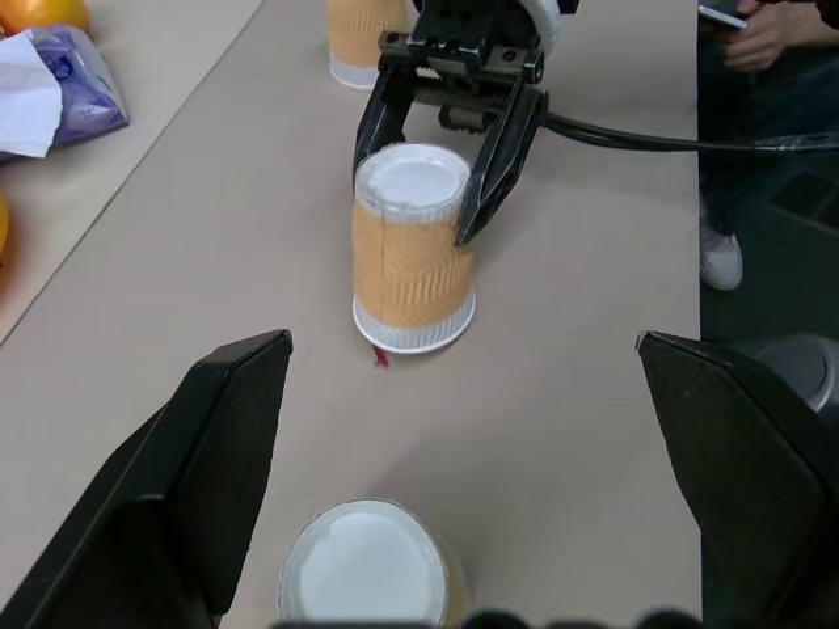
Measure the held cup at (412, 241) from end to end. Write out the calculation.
True size ≈ 10.5 cm
Endpoints: (410, 144), (415, 352)
Size in the image = √((415 − 410)² + (352 − 144)²) = 208 px
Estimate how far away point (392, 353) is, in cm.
28.6
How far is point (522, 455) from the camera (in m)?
0.253
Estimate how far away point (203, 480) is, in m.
0.064
